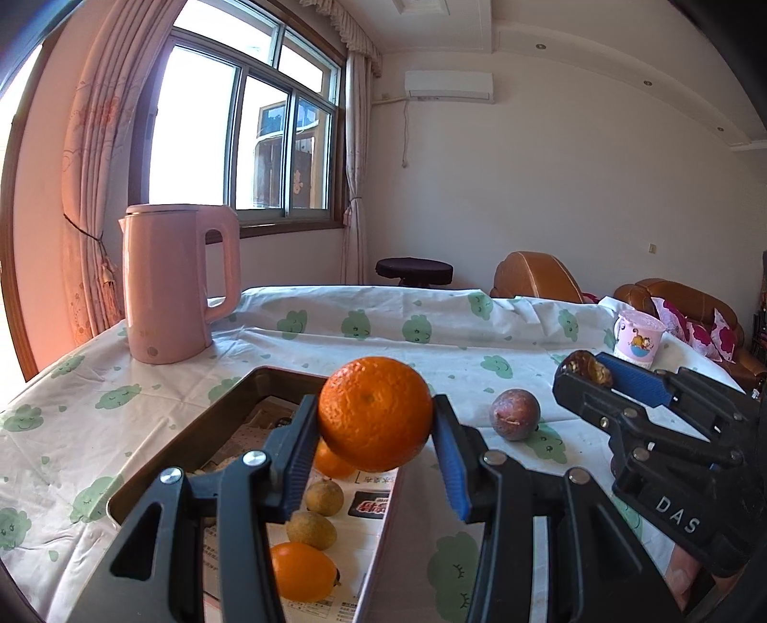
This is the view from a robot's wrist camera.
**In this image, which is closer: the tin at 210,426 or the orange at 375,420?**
orange

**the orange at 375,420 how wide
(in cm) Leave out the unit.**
4

